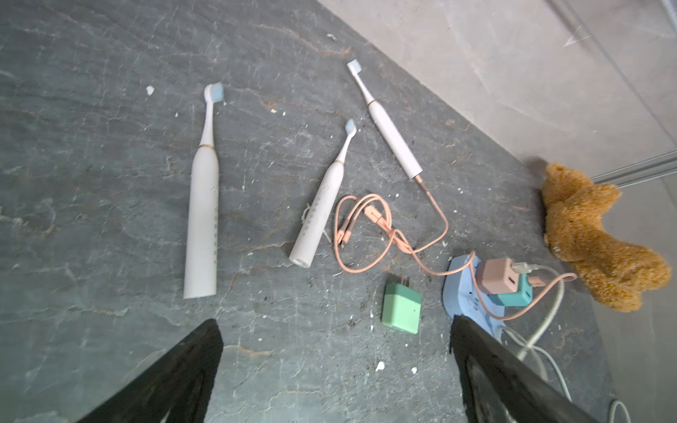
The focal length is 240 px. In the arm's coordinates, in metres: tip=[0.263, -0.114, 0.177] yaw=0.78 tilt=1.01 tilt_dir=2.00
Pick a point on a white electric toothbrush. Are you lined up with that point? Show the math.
White electric toothbrush: at (396, 141)
Going straight down, the gripper lands at: (255, 328)
Offset right in the image ≈ 0.182 m
Offset up in the image ≈ 0.258 m
Image right, in the arm's axes = (cos(yaw), sin(yaw)) = (cos(0.78), sin(0.78)) = (0.711, 0.703)
Image up, in the arm's axes = (-sin(yaw), cos(yaw)) = (-0.703, 0.711)
Move = offset right × image right + offset up × image up = 0.182 × (0.711, 0.703) + 0.258 × (-0.703, 0.711) = (-0.052, 0.311) m
New position = tip + move = (0.263, -0.114) + (-0.052, 0.311) = (0.211, 0.197) m
Length of the move = √((-0.052)² + 0.311²) = 0.315 m
Lined up (within 0.02 m)? 0.315 ≥ 0.02, so no
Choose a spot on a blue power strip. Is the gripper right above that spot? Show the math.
Blue power strip: at (459, 294)
Going straight down, the gripper lands at: (255, 328)
Offset right in the image ≈ 0.264 m
Offset up in the image ≈ 0.039 m
Image right, in the arm's axes = (cos(yaw), sin(yaw)) = (cos(0.78), sin(0.78)) = (0.711, 0.703)
Image up, in the arm's axes = (-sin(yaw), cos(yaw)) = (-0.703, 0.711)
Move = offset right × image right + offset up × image up = 0.264 × (0.711, 0.703) + 0.039 × (-0.703, 0.711) = (0.160, 0.213) m
New position = tip + move = (0.263, -0.114) + (0.160, 0.213) = (0.423, 0.099) m
Length of the move = √(0.160² + 0.213²) = 0.266 m
Lined up (within 0.02 m)? 0.266 ≥ 0.02, so no
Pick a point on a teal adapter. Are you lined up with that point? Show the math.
Teal adapter: at (518, 298)
Going straight down, the gripper lands at: (255, 328)
Offset right in the image ≈ 0.327 m
Offset up in the image ≈ 0.033 m
Image right, in the arm's axes = (cos(yaw), sin(yaw)) = (cos(0.78), sin(0.78)) = (0.711, 0.703)
Image up, in the arm's axes = (-sin(yaw), cos(yaw)) = (-0.703, 0.711)
Move = offset right × image right + offset up × image up = 0.327 × (0.711, 0.703) + 0.033 × (-0.703, 0.711) = (0.209, 0.253) m
New position = tip + move = (0.263, -0.114) + (0.209, 0.253) = (0.472, 0.139) m
Length of the move = √(0.209² + 0.253²) = 0.328 m
Lined up (within 0.02 m)? 0.328 ≥ 0.02, so no
